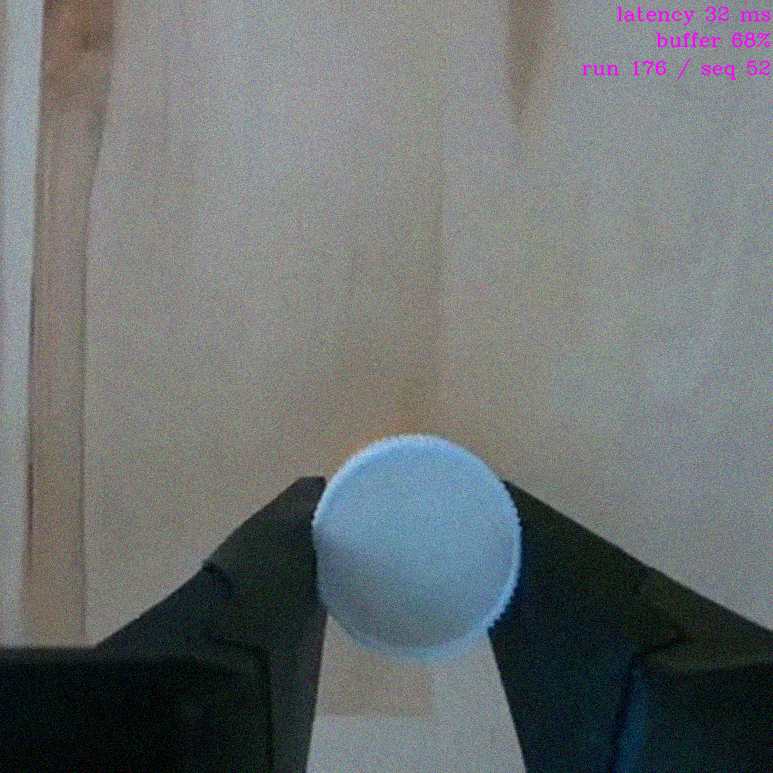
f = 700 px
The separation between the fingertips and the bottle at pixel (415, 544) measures 28 mm.
